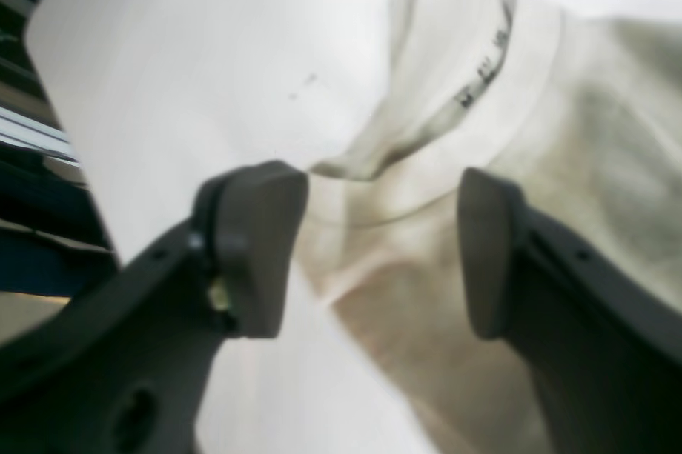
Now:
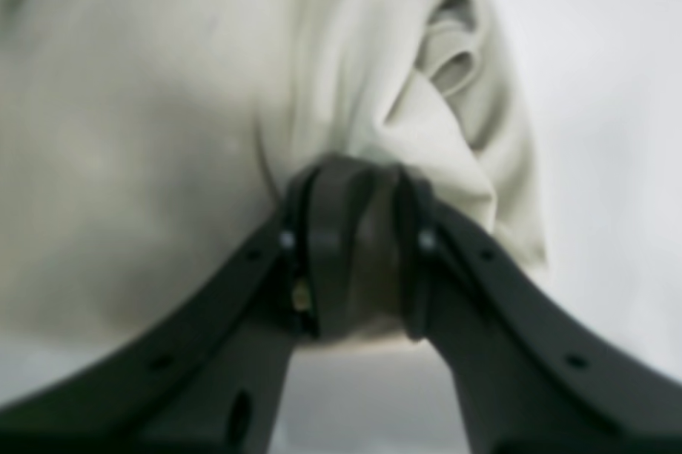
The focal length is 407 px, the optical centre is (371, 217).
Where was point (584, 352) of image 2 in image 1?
on the gripper
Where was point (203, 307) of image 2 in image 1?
on the gripper
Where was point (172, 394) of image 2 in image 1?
on the gripper
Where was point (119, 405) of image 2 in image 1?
on the gripper
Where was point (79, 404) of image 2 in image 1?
on the gripper
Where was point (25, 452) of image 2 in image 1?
on the gripper
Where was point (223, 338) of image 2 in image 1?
on the gripper
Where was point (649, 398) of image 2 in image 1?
on the gripper
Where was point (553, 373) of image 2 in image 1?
on the gripper
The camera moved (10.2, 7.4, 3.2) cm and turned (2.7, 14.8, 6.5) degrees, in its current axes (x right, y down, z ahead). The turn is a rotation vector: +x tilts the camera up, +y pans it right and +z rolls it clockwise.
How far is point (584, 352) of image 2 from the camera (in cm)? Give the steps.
Same point in image 1: it moves with the camera, so can't triangulate
Depth by eye ≈ 5.8 cm
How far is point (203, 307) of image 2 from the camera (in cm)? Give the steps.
Same point in image 1: it moves with the camera, so can't triangulate
Depth by eye ≈ 6.9 cm
